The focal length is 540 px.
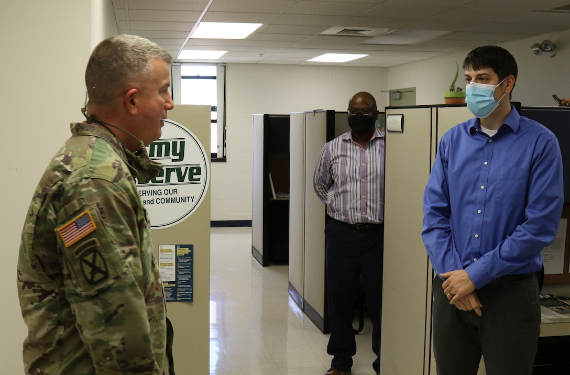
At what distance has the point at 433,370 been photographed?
100 inches

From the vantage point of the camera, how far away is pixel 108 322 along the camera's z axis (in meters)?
1.08

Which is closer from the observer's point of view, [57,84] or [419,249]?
[57,84]

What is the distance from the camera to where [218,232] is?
8.46 metres

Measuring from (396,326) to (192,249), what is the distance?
116 centimetres

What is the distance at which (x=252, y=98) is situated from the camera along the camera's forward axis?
9055 millimetres

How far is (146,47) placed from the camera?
1236 millimetres

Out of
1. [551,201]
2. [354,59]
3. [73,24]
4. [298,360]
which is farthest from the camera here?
[354,59]

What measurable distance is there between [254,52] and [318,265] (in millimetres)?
4432

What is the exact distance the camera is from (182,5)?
4.82m

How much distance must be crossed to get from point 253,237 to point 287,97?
10.7ft

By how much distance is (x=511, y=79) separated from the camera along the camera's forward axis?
2041 mm

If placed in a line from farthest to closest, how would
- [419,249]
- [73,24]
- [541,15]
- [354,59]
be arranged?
1. [354,59]
2. [541,15]
3. [419,249]
4. [73,24]

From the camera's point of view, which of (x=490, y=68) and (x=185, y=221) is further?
(x=185, y=221)

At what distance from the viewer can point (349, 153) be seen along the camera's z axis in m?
3.36

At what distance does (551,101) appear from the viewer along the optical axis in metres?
6.03

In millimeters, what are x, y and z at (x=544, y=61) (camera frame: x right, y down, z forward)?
(2950, -1432, 6180)

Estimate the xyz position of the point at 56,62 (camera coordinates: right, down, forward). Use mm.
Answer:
(-929, -511, 2215)

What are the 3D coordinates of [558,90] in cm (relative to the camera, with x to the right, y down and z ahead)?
(299, -106, 595)

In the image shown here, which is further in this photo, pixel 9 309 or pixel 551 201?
pixel 9 309

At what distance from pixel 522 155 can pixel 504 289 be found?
48 centimetres

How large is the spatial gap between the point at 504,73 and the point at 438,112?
1.62 feet

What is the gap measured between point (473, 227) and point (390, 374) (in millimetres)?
1268
